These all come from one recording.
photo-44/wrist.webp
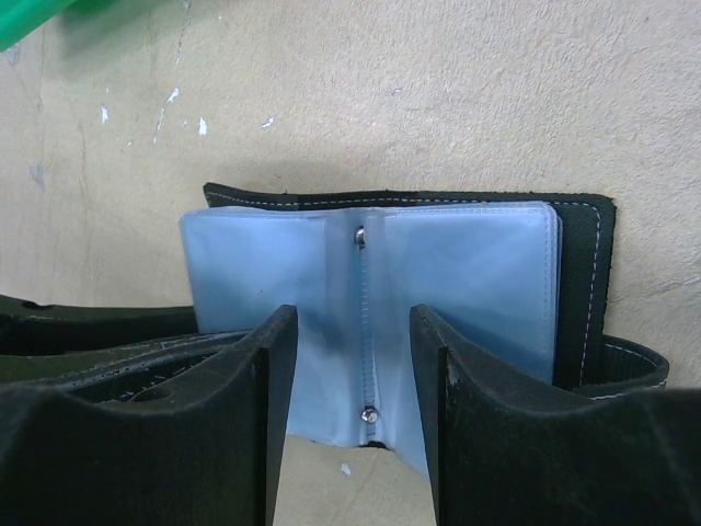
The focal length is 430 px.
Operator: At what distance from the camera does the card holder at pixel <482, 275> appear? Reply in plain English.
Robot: 134 mm from the camera.
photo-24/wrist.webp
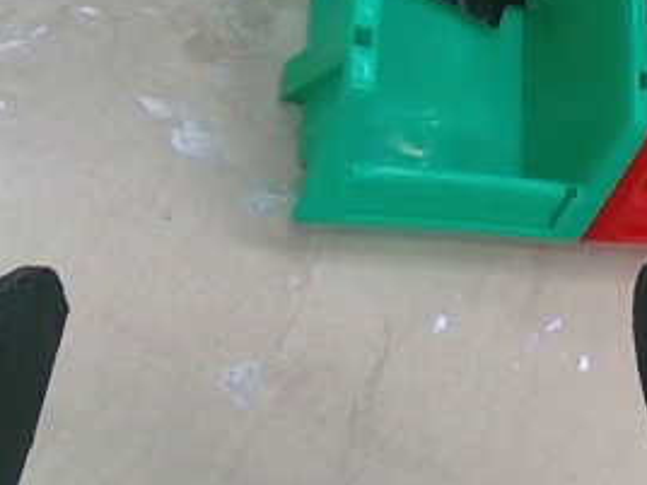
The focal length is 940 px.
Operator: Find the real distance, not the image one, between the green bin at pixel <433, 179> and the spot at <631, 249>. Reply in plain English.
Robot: The distance is about 133 mm.
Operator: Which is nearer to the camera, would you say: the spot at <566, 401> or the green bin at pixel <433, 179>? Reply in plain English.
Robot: The green bin at pixel <433, 179> is closest.
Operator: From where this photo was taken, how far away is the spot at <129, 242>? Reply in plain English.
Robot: I'd say 347 mm.
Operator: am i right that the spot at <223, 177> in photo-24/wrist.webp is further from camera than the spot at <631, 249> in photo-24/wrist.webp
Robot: No
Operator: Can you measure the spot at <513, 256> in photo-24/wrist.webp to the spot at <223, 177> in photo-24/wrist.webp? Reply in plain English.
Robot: Estimated: 129 mm.
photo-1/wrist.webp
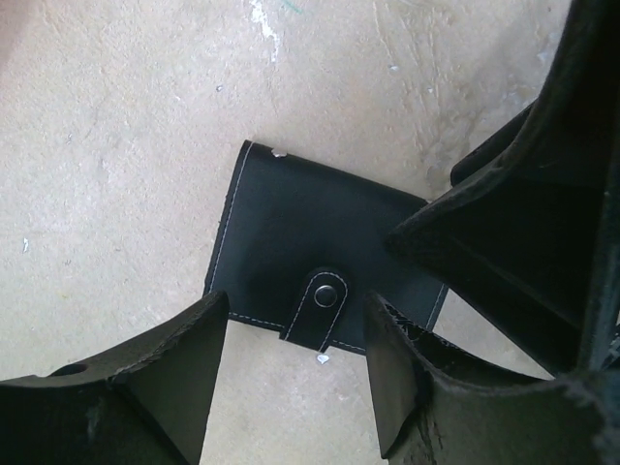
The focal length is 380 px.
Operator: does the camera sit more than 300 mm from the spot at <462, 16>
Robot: No
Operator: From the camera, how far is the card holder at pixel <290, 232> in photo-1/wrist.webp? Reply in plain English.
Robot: That's 163 mm.
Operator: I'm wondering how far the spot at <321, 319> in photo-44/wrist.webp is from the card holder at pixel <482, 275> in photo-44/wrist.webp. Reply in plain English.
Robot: About 61 mm.
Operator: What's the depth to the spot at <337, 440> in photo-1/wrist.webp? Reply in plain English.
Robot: I'd say 200 mm.
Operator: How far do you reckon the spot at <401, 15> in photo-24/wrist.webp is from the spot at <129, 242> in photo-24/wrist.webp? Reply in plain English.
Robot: About 145 mm apart.
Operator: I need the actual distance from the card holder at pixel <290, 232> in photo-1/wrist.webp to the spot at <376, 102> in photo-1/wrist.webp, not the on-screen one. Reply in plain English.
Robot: It's about 72 mm.
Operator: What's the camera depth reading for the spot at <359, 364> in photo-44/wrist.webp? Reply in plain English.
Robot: Depth: 163 mm.
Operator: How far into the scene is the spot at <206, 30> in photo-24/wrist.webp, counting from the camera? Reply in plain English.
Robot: Close to 360 mm.
